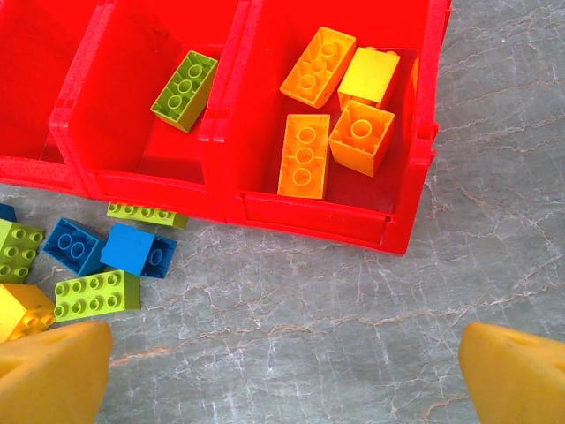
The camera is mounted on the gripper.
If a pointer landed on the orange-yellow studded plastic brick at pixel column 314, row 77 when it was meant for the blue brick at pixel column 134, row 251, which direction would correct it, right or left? Left
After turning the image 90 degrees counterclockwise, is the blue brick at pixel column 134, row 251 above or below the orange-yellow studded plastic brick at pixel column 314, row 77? Below
